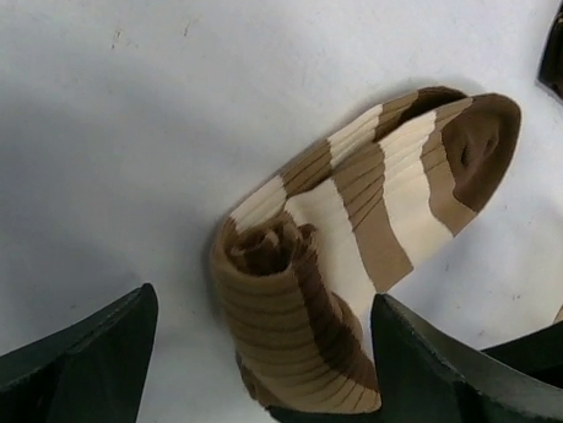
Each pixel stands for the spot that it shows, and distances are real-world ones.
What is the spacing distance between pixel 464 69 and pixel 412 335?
158mm

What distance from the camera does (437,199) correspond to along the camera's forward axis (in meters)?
0.222

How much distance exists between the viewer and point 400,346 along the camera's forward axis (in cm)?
11.1

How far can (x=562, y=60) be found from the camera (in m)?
0.242

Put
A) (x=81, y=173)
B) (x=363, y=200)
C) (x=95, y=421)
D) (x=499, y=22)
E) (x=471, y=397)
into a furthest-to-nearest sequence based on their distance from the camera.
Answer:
(x=499, y=22)
(x=363, y=200)
(x=81, y=173)
(x=95, y=421)
(x=471, y=397)

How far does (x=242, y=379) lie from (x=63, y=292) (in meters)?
0.085

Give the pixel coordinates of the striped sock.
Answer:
(384, 206)

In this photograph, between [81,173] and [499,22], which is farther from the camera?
[499,22]

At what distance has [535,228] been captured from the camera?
0.305 metres

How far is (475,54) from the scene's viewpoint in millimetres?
222

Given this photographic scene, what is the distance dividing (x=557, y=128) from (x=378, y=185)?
0.156 m

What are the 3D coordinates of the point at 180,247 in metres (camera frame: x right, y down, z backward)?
(-0.034, 0.012, -0.163)

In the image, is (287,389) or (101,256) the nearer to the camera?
(101,256)

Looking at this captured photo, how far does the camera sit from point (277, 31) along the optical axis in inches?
6.38

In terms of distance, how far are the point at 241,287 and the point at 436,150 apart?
10.8cm

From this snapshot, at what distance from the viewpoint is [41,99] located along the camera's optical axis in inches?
5.02

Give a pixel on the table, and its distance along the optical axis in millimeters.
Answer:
(77, 130), 135 millimeters

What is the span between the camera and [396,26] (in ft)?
0.626

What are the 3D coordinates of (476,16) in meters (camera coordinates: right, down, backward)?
(0.086, -0.086, -0.216)
